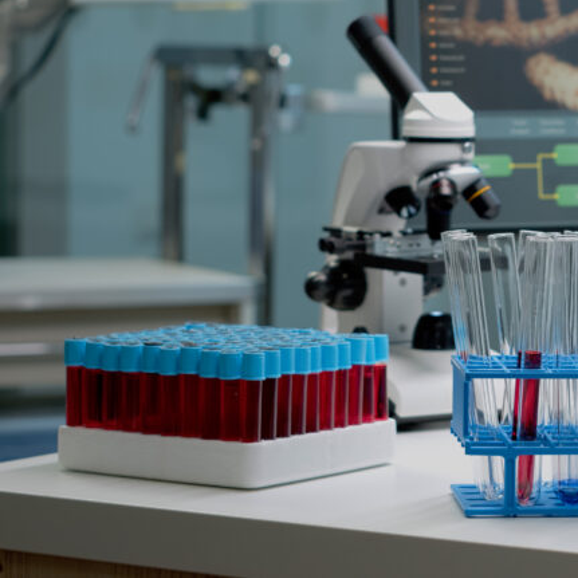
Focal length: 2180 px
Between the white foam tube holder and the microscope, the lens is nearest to the white foam tube holder.
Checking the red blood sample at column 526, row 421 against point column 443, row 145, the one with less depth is the red blood sample at column 526, row 421.
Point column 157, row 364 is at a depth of 5ft.
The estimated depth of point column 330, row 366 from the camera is 5ft.
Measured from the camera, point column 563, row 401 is 5ft away.
